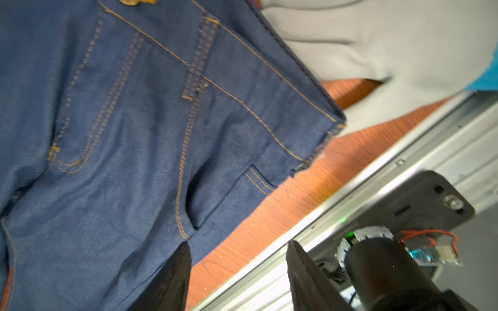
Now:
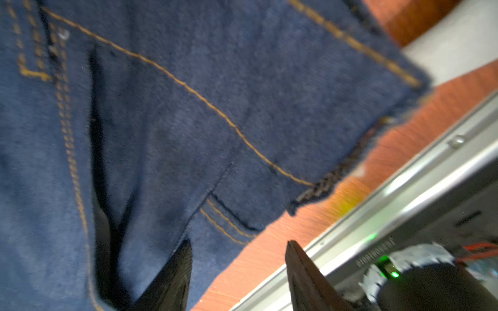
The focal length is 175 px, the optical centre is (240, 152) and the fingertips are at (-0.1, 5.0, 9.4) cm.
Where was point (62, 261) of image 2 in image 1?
[149, 201]
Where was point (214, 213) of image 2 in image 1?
[252, 175]
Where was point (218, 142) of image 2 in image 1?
[260, 138]
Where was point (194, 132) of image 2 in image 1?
[249, 132]
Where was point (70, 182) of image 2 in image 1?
[178, 149]
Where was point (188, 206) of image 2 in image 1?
[238, 171]
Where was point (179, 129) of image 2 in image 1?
[243, 129]
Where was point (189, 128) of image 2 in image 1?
[247, 130]
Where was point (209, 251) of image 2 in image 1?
[244, 201]
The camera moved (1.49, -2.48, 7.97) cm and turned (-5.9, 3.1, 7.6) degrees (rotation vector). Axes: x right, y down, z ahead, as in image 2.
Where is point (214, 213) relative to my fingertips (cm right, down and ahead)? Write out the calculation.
In image 1: (252, 175)
Lens distortion: small
With the camera's turn undone = (252, 175) rotated by (5.9, -3.1, -7.6) degrees = (244, 156)
Shift in y = 156 − 213 = -57 px
Pixels from centre = 156 − 152 = 4 px
Depth = (focal length × move down − pixels from centre × move ahead) ÷ shift = (175 × (-2.48) − 4 × 7.97) ÷ (-57) = (-434 − 31.88) ÷ (-57) = -465.88 ÷ (-57) = 8.2 cm
Right of the camera ≈ -1.2 cm
Down from the camera ≈ 2.7 cm
From the fingertips = (right, down, depth) − fingertips = (-1.2, 2.7, 8.2) − (-0.1, 5.0, 9.4) = (-1.1, -2.3, -1.2) cm
Would closing now pinch that exact spot? no
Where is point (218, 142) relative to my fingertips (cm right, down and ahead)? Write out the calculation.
In image 1: (260, 138)
Lens distortion: small
With the camera's turn undone = (260, 138) rotated by (5.9, -3.1, -7.6) degrees = (247, 118)
Shift in x = 247 − 218 = 29 px
Pixels from centre = 247 − 240 = 7 px
Depth = (focal length × move right − pixels from centre × move ahead) ÷ shift = (175 × 1.49 − 7 × 7.97) ÷ 29 = (260.75 − 55.79) ÷ 29 = 204.96 ÷ 29 = 7.1 cm
Right of the camera = (x − centre x) × depth ÷ focal length = (218 − 240) × 7.1 ÷ 175 = -0.9 cm
Down from the camera = (y − centre y) × depth ÷ focal length = (142 − 152) × 7.1 ÷ 175 = -0.4 cm
From the fingertips = (right, down, depth) − fingertips = (-0.9, -0.4, 7.1) − (-0.1, 5.0, 9.4) = (-0.8, -5.4, -2.3) cm
Would closing now pinch that exact spot? no
